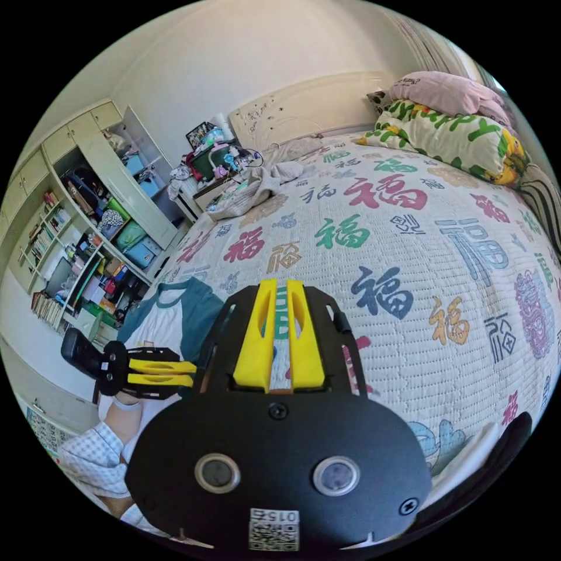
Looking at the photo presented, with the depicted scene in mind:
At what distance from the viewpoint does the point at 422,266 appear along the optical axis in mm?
214

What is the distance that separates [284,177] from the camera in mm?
663

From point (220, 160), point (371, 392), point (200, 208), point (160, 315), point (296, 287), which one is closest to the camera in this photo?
point (296, 287)

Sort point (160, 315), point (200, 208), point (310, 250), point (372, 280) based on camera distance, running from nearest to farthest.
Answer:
point (372, 280) → point (310, 250) → point (160, 315) → point (200, 208)

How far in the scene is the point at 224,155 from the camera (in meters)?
1.340

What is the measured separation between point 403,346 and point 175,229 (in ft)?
10.130

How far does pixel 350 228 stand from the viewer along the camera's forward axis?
33.0 centimetres

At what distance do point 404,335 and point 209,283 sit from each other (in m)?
0.463

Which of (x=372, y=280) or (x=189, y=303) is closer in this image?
(x=372, y=280)

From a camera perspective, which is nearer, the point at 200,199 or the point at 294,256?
the point at 294,256

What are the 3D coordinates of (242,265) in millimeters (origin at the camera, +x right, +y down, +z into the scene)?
(-100, -47, 419)

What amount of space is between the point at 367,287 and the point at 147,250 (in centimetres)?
289.5

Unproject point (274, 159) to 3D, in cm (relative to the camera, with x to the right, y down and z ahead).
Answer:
(-5.2, -95.5, 105.3)

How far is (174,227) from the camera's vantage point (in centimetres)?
233.0

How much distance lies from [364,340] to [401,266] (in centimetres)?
14.0

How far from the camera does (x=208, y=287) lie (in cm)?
42.1

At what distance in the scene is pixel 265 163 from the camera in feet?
3.562

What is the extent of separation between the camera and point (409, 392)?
13.9 centimetres

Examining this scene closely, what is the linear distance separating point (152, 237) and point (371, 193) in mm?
2745

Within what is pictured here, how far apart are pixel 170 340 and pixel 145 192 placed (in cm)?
272.2

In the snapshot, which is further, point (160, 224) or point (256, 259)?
point (160, 224)

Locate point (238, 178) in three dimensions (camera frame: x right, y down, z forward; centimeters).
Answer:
(-36.4, -90.1, 121.6)

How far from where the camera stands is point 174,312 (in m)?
0.422
